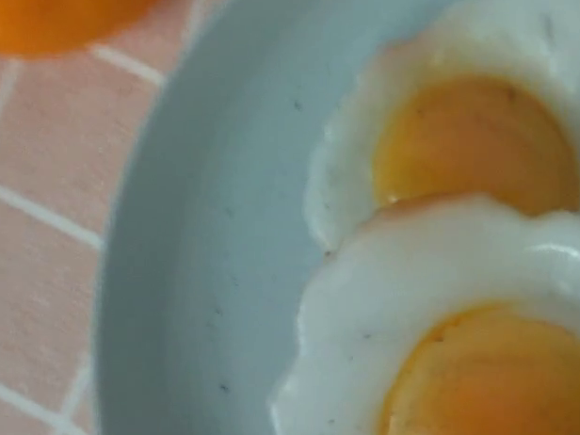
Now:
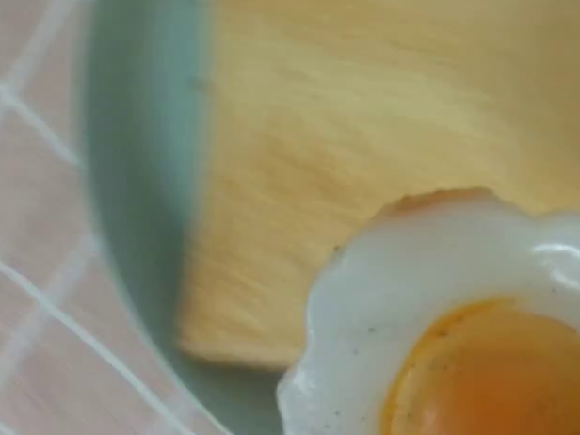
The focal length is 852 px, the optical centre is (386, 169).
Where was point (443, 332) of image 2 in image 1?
moved
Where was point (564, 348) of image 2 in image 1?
moved
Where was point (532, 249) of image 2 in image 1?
moved
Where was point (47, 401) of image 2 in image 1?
out of view
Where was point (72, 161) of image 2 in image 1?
out of view
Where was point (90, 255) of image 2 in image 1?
out of view
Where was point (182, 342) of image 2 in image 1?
out of view
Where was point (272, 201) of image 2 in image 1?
out of view
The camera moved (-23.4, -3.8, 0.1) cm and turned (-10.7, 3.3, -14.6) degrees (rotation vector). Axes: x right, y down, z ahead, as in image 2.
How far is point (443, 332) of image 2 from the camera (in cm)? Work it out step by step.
In image 1: it moved, so can't triangulate
Depth: about 11.3 cm
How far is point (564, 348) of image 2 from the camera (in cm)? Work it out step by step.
In image 1: it moved, so can't triangulate
Depth: about 11.0 cm
